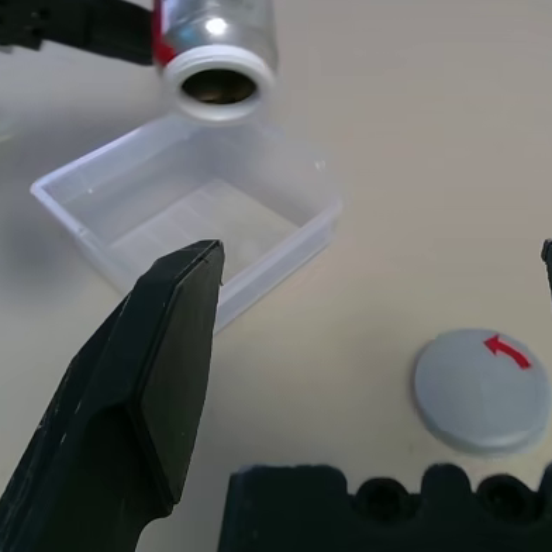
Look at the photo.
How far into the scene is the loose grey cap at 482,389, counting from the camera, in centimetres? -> 19.8
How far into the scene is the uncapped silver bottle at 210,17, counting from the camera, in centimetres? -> 22.2
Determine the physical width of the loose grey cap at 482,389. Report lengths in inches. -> 2.0
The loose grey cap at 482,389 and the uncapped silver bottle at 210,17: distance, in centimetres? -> 17.7
